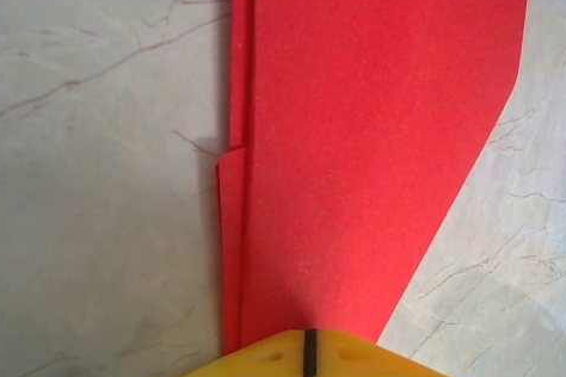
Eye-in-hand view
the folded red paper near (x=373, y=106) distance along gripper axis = 2 centimetres
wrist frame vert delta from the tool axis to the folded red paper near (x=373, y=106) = Up: 5 centimetres
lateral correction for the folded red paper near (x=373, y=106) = Right
